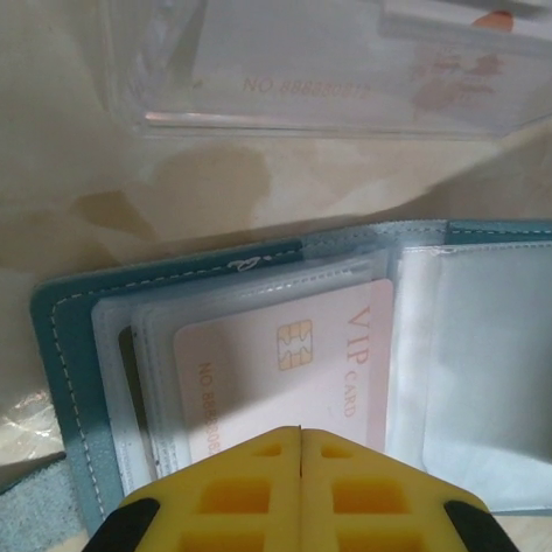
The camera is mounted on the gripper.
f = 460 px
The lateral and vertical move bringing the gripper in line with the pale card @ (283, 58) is 4 millimetres left and 72 millimetres up.
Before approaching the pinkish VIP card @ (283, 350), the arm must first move 4 millimetres left and 13 millimetres up.
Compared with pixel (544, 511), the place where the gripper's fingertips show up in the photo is higher.
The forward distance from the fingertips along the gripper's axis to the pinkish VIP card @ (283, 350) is 18 millimetres.
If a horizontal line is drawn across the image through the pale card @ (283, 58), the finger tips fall below it.
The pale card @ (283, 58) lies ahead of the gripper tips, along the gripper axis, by 37 millimetres.
